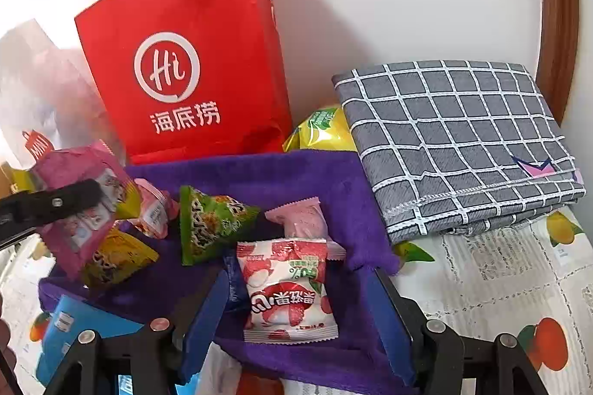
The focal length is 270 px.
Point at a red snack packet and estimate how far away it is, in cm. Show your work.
Location: (283, 272)
Edges: (249, 294), (325, 288)
Size in pixels = sqrt((325 - 249)**2 + (294 - 288)**2) = 76 px
Actual size ~ 5.1 cm
Distance = focal length * actual size / size in pixels = 270 * 5.1 / 76 = 18.1 cm
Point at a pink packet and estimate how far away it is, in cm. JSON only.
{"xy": [302, 217], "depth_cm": 23.2}
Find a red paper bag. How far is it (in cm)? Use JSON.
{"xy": [182, 50], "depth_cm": 22.0}
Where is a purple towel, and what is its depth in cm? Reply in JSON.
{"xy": [352, 361], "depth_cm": 12.9}
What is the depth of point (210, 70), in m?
0.238
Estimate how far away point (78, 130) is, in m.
0.268
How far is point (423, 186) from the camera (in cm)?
22.0
